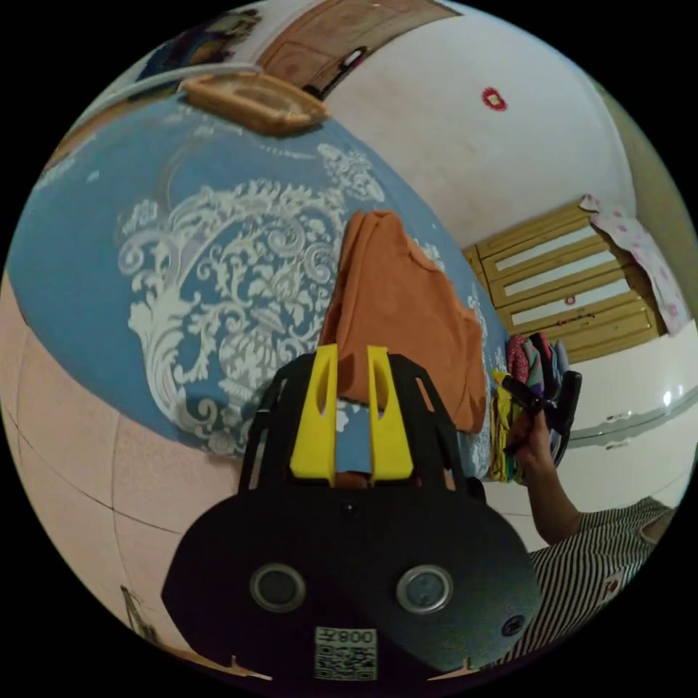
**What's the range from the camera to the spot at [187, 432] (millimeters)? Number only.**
176

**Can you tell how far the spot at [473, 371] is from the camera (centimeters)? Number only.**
65.5

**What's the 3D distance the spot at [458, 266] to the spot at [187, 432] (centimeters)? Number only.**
116.2

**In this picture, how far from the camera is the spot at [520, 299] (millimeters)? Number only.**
1872

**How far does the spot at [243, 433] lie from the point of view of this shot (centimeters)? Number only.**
20.8

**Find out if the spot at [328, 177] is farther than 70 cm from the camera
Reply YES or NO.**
NO

